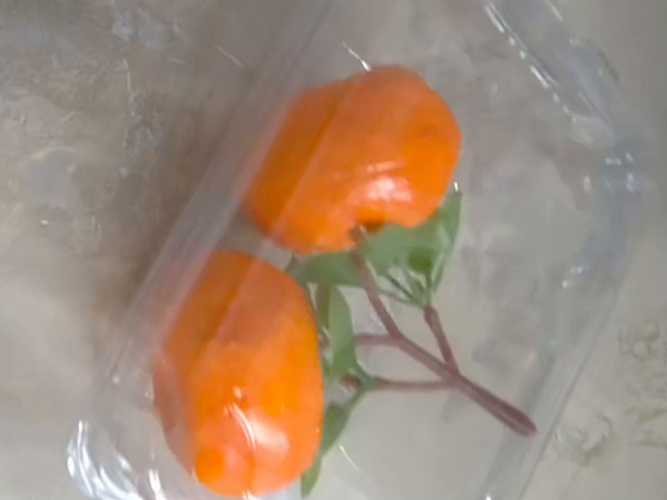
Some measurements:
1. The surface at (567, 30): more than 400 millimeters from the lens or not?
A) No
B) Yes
A)
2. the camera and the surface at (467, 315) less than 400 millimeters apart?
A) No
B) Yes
B)
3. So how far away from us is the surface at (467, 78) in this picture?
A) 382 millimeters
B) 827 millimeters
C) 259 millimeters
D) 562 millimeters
C)
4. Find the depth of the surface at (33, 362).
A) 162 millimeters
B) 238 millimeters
A)
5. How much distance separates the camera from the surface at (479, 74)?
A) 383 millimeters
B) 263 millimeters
B)
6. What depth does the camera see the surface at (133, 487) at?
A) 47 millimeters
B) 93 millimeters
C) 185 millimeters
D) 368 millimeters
C)
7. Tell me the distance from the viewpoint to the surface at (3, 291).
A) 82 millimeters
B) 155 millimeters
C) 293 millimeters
B)
